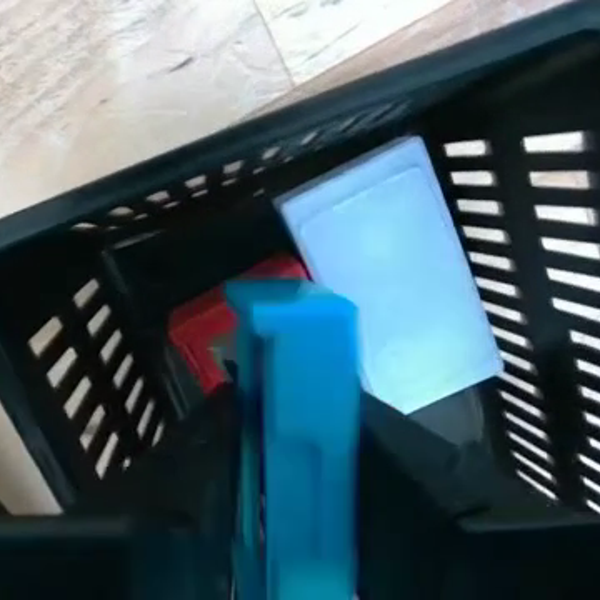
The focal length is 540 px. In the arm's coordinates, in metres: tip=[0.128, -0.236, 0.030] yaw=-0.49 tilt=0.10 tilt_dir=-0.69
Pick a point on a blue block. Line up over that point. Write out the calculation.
Blue block: pixel (294, 359)
Going straight down, the gripper lands at: (280, 399)
Error right in the picture ≈ -0.004 m
Error up in the picture ≈ 0.023 m
Picture right, in the arm's axes = (cos(yaw), sin(yaw)) = (cos(-0.49), sin(-0.49)) = (0.882, -0.471)
Picture up, in the arm's axes = (-sin(yaw), cos(yaw)) = (0.471, 0.882)
Move = error right * picture right + error up * picture up = -0.004 * (0.882, -0.471) + 0.023 * (0.471, 0.882) = (0.007, 0.022) m
Target = tip + move = (0.128, -0.236) + (0.007, 0.022) = (0.135, -0.214) m
Length of the move = sqrt(0.007^2 + 0.022^2) = 0.023 m
Lined up before the move (within 0.02 m)? 0.023 >= 0.02, so no
